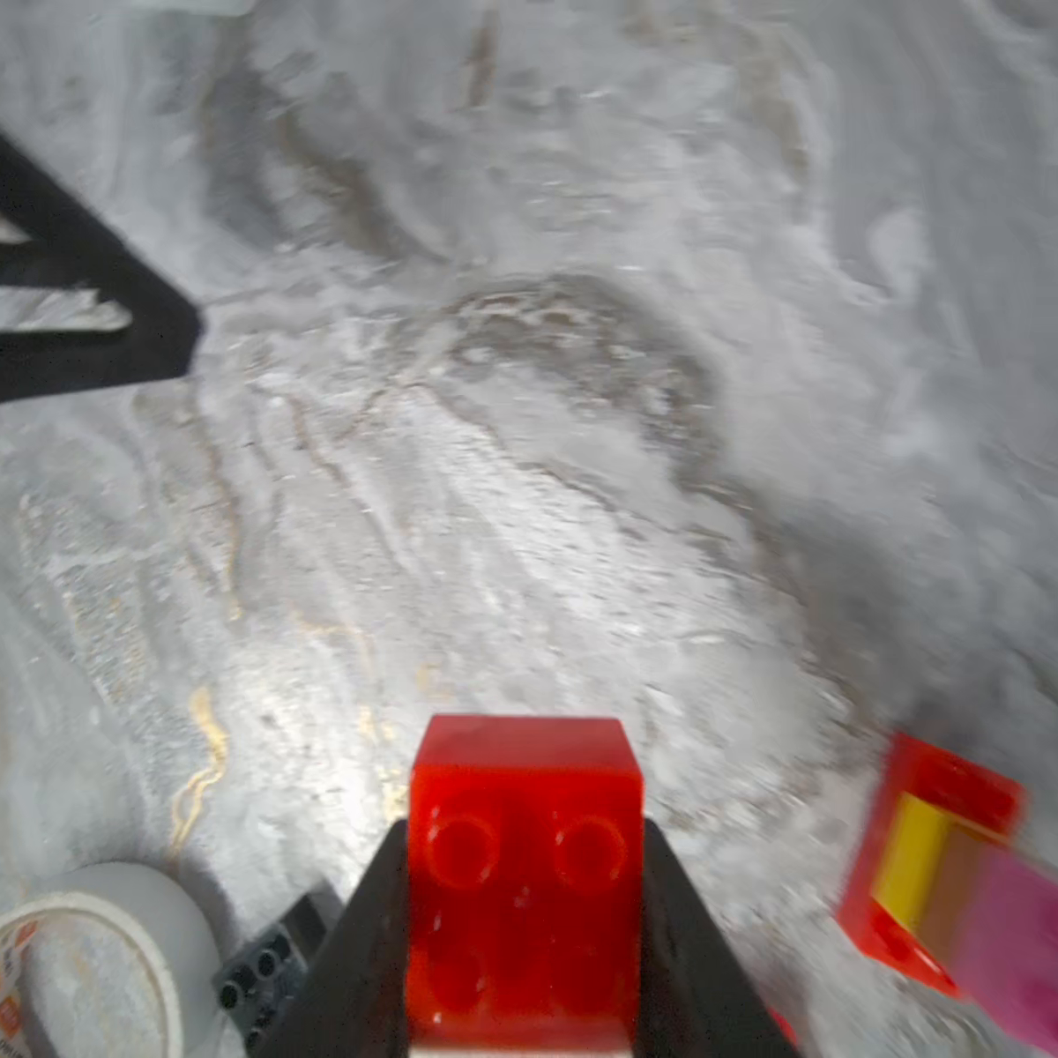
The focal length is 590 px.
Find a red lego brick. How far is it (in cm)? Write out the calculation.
Location: (528, 787)
Edges: (410, 880), (640, 885)
Apparent size = sqrt((640 - 410)^2 + (885 - 880)^2) = 230 px
Real size ≈ 3.1 cm
Depth = focal length * real size / apparent size = 590 * 3.1 / 230 = 8.0 cm
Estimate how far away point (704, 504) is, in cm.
22.1
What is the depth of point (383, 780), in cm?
22.0
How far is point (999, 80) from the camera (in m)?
0.229
